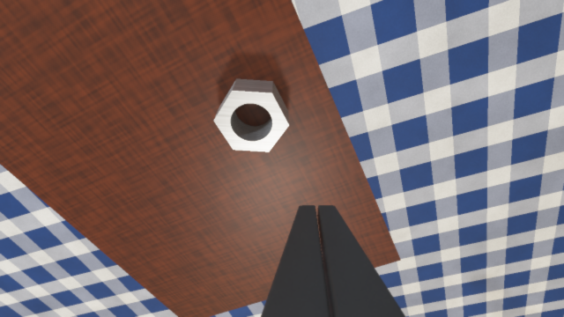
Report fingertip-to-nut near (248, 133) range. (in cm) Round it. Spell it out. Eleven centimetres.
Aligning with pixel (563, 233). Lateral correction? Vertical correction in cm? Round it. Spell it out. Right: twenty-two centimetres / down: twelve centimetres.
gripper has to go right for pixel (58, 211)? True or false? False.
